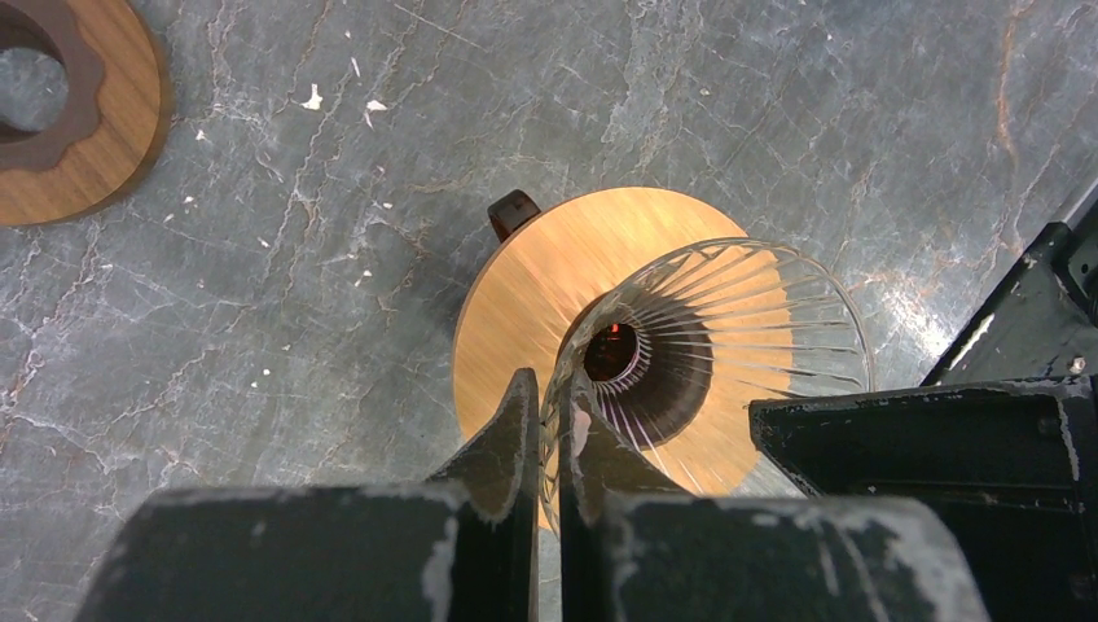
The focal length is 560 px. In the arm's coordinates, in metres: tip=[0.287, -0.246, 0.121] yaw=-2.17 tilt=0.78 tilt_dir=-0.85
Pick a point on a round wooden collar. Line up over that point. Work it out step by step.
Round wooden collar: at (74, 165)
Going straight down, the gripper lands at: (530, 362)
Gap right in the image ~ -0.148 m
Gap up in the image ~ 0.066 m
Image right, in the arm's axes = (cos(yaw), sin(yaw)) = (cos(-2.17), sin(-2.17)) = (-0.564, -0.826)
Image up, in the arm's axes = (-sin(yaw), cos(yaw)) = (0.826, -0.564)
Move = gap right * image right + gap up * image up = -0.148 * (-0.564, -0.826) + 0.066 * (0.826, -0.564) = (0.138, 0.085) m
Target = tip + move = (0.287, -0.246) + (0.138, 0.085) = (0.425, -0.161) m
Distance to move = sqrt(0.138**2 + 0.085**2) = 0.162 m
Lined up before the move (within 0.02 m)? 0.162 >= 0.02, so no
